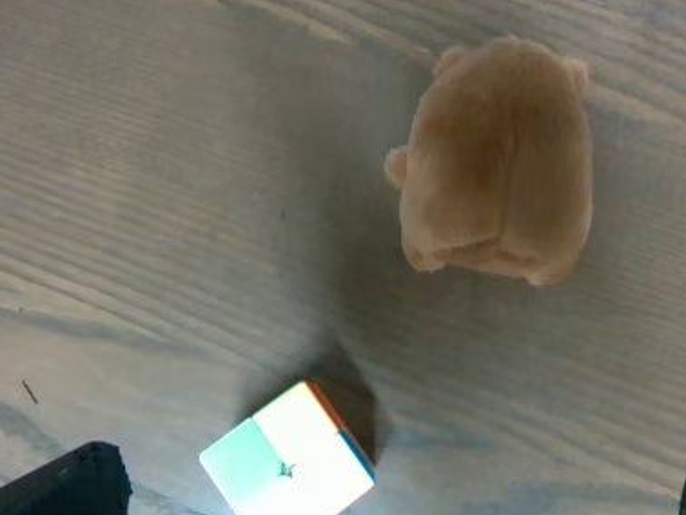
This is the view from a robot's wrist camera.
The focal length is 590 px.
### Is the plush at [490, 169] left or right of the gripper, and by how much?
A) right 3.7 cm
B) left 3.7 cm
A

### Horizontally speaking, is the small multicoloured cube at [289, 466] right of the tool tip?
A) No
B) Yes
A

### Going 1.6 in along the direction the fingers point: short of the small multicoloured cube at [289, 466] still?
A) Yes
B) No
A

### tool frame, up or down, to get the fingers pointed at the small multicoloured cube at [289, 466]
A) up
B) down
B

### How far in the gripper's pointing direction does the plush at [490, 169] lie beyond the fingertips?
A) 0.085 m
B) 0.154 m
B

